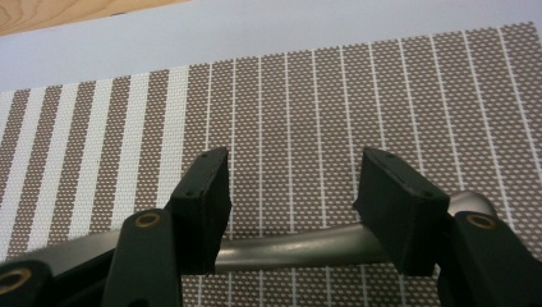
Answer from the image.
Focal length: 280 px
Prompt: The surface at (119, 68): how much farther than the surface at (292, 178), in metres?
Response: My estimate is 0.037 m.

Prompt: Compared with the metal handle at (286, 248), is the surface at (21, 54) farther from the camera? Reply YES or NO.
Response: YES

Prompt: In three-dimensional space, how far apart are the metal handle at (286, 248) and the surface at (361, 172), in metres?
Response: Close to 0.042 m.

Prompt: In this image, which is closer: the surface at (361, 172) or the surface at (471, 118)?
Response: I'd say the surface at (361, 172).

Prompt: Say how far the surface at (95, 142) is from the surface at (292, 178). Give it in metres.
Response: Looks like 0.105 m.

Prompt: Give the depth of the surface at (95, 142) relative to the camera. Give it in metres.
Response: Depth: 0.144 m.

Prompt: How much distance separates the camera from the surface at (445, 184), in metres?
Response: Approximately 0.106 m.

